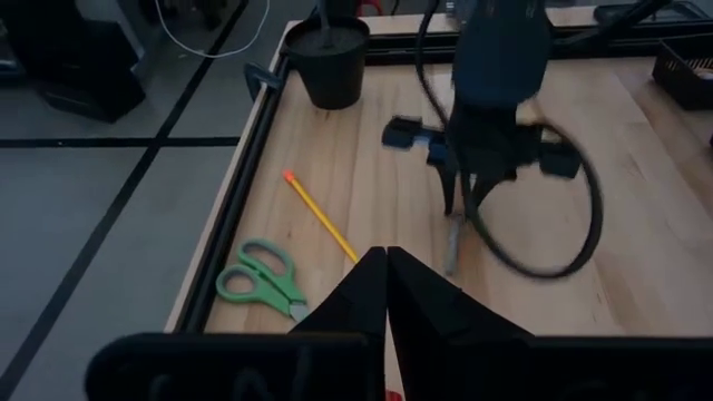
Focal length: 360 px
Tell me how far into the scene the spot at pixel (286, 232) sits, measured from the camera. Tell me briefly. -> The range from the camera to the spot at pixel (286, 232) is 41.6 cm.
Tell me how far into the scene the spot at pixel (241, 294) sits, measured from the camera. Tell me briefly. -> The range from the camera to the spot at pixel (241, 294) is 35.9 cm.
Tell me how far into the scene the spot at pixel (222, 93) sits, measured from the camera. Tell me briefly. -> The range from the camera to the spot at pixel (222, 93) is 214.0 cm.
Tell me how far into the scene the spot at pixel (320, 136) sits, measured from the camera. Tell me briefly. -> The range from the camera to the spot at pixel (320, 136) is 51.7 cm.
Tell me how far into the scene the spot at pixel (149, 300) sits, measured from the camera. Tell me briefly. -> The range from the camera to the spot at pixel (149, 300) is 130.0 cm.
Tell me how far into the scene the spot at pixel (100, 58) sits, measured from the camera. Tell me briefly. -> The range from the camera to the spot at pixel (100, 58) is 181.5 cm.
